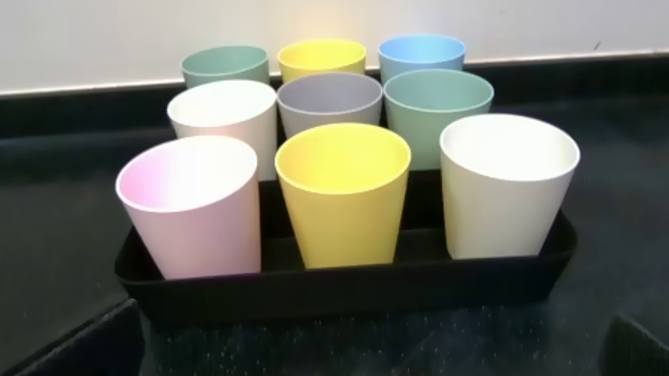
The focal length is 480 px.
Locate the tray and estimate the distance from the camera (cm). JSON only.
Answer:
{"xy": [326, 293], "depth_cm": 28.0}

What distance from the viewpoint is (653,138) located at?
450 millimetres

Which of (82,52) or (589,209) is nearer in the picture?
(589,209)

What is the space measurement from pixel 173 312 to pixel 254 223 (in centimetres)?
6.9

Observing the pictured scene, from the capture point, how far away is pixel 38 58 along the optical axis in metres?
0.497

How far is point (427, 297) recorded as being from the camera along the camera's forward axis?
0.940 feet

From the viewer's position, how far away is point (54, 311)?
0.310 m

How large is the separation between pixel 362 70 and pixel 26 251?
30.0cm

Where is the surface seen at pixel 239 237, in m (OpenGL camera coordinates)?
(-0.053, -0.028, -0.275)

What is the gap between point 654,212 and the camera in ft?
1.166

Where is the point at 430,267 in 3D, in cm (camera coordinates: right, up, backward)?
(5.4, -4.5, -27.2)

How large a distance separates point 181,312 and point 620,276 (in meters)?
0.274

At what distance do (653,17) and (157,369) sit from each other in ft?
1.844

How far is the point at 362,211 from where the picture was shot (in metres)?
0.260

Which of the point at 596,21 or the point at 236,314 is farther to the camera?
the point at 596,21

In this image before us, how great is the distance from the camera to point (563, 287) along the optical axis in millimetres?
301

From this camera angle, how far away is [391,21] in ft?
1.605

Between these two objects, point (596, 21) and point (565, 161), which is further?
point (596, 21)
